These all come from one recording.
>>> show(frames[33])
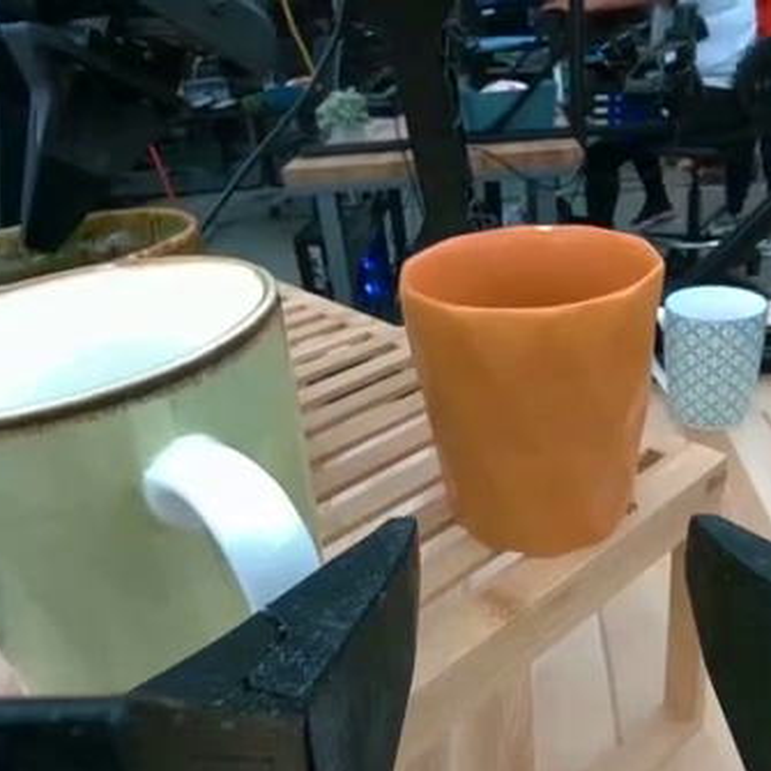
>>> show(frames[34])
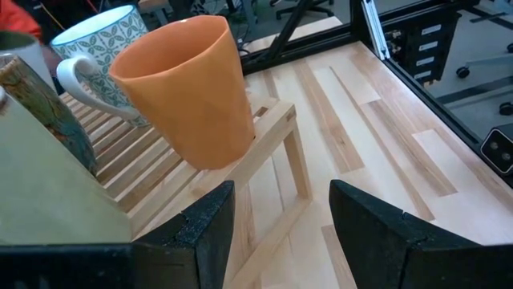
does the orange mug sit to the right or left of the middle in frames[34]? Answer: left
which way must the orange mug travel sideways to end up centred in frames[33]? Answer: left
